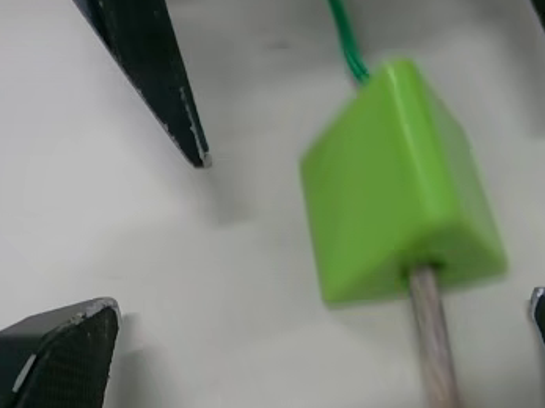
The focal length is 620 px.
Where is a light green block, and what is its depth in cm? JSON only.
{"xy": [396, 200], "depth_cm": 9.1}
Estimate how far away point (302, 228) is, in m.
0.114
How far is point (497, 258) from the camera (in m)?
0.101
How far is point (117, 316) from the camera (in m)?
0.098
